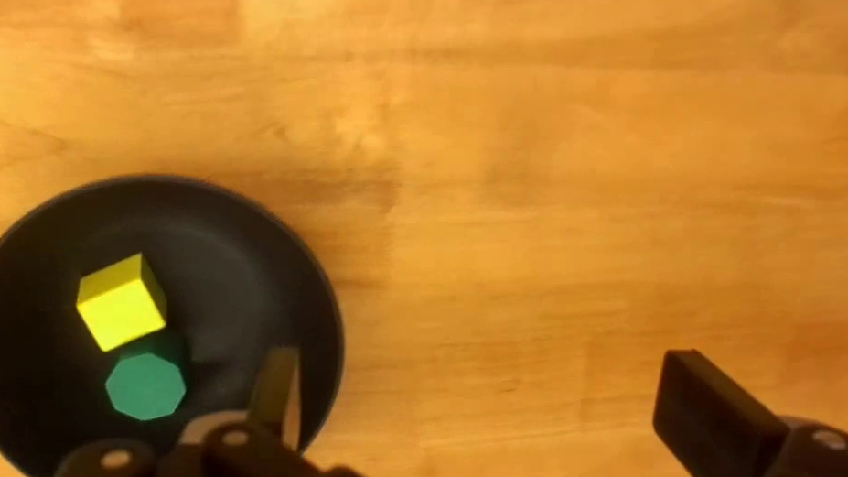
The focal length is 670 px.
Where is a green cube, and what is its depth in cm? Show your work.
Pixel: (145, 387)
Edge pixels: (145, 337), (145, 420)
Span in pixels = 420 - 337 = 83 px
True span ≈ 4.5 cm
Depth = focal length · true span / span in pixels = 670 · 4.5 / 83 = 36.3 cm
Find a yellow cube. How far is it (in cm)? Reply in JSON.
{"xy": [126, 311], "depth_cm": 32.2}
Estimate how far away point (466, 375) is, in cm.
41.3
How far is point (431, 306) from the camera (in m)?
0.39
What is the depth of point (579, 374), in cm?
42.5
